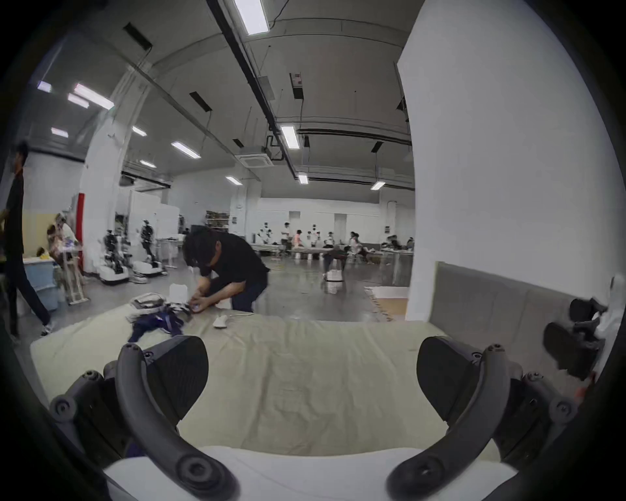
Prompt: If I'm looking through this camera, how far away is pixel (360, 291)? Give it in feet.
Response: Roughly 11.4 ft.

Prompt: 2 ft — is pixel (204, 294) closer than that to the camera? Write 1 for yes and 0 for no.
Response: 0

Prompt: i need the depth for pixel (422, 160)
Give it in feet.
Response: Roughly 4.1 ft.

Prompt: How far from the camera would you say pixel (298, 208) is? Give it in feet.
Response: Roughly 28.1 ft.

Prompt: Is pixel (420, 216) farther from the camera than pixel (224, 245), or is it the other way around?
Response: Pixel (420, 216).

